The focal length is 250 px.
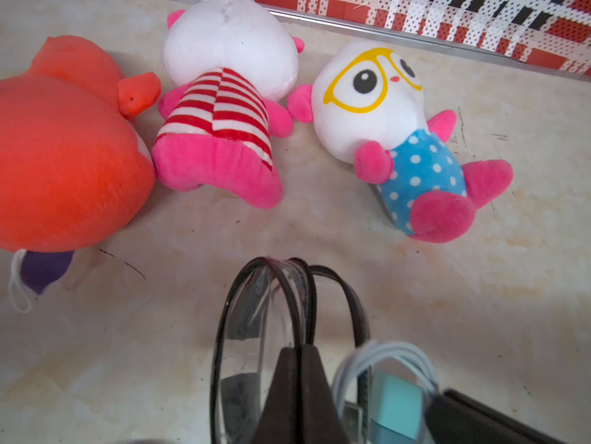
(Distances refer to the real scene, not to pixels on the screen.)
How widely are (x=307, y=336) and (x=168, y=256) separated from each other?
170 mm

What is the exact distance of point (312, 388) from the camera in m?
0.071

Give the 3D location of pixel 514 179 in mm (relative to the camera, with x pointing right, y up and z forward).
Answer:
(275, 50, 311)

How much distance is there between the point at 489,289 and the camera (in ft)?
0.834

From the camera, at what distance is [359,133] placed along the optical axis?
0.217 meters

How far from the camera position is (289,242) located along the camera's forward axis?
0.789ft

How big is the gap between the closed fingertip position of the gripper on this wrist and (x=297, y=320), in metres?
0.014

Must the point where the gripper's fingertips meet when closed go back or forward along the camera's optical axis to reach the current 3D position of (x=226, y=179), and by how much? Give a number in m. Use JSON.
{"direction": "forward", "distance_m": 0.100}

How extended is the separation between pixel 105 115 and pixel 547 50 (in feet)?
2.146

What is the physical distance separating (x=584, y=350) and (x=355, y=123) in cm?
31.0

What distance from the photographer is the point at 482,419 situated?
10.3cm

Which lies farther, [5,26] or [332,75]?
[5,26]

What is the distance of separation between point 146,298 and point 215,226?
7.8 centimetres

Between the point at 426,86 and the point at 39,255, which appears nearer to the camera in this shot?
the point at 39,255

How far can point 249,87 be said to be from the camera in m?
0.215

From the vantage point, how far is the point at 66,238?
0.515 ft

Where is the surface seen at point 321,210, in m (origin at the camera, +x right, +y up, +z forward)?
(0.027, 0.011, 0.256)

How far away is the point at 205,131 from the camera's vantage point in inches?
7.00

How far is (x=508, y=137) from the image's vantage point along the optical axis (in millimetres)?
336

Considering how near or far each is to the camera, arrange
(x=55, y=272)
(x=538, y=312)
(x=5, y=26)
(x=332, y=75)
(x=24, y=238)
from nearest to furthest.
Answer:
(x=24, y=238)
(x=55, y=272)
(x=332, y=75)
(x=538, y=312)
(x=5, y=26)

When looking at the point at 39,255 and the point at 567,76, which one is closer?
the point at 39,255

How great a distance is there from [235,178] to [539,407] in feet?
1.065

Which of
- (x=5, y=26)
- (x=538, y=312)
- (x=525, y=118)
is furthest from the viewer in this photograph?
(x=525, y=118)

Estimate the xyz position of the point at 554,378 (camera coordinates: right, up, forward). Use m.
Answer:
(0.242, -0.137, 0.233)

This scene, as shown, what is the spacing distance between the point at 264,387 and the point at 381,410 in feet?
0.325

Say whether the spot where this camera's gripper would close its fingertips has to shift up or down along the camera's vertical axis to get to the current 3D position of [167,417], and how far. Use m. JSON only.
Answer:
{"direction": "down", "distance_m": 0.082}

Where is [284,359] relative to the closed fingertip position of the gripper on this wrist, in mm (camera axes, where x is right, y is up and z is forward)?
(-4, 5, -10)
